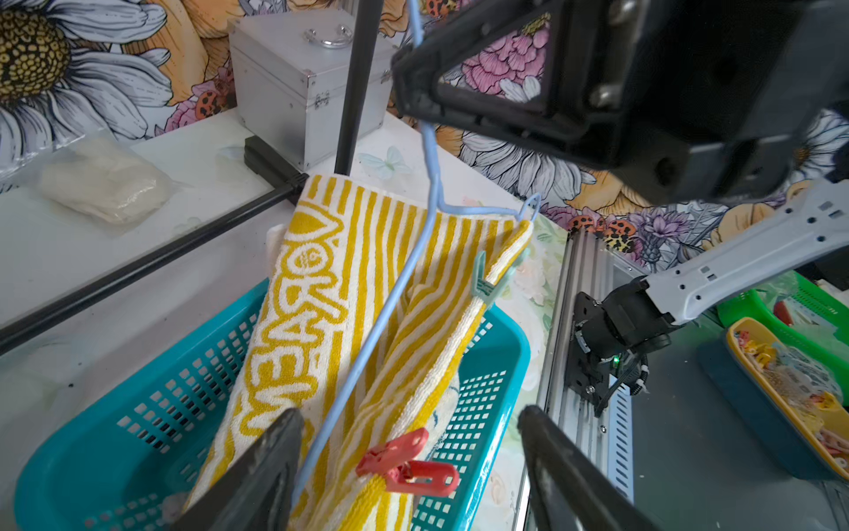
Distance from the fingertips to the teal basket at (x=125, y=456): 0.271 m.
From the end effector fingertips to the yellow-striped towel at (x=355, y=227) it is 0.243 m.
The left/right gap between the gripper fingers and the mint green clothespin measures 0.048 m right.
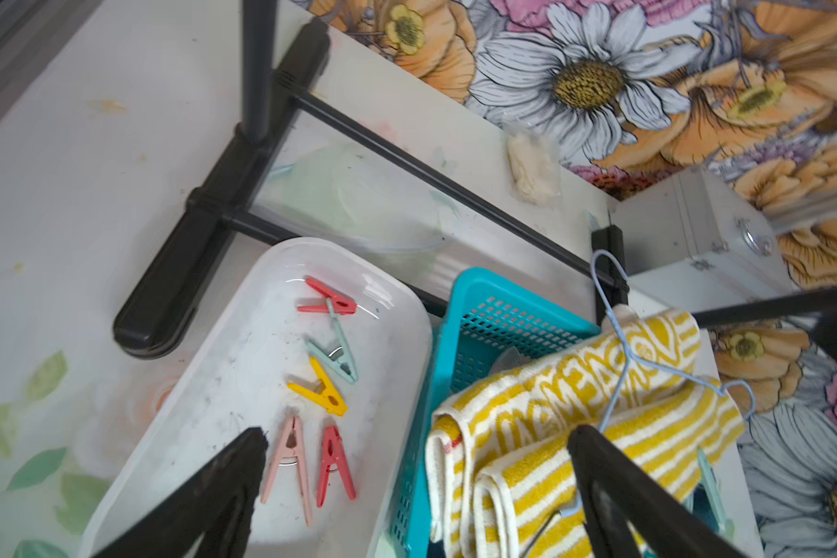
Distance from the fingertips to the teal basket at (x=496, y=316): 0.246 m.
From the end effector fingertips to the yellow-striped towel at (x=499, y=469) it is 0.142 m.
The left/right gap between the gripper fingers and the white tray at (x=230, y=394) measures 0.157 m left.
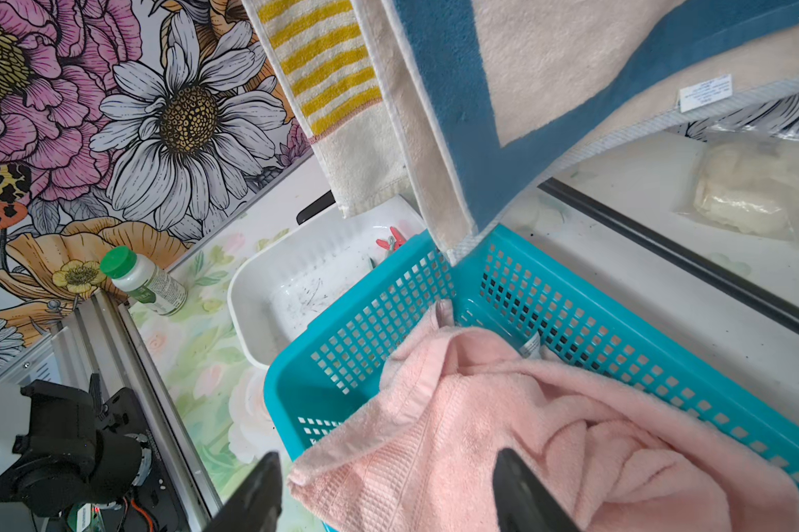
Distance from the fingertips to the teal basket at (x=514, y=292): 0.288 m.
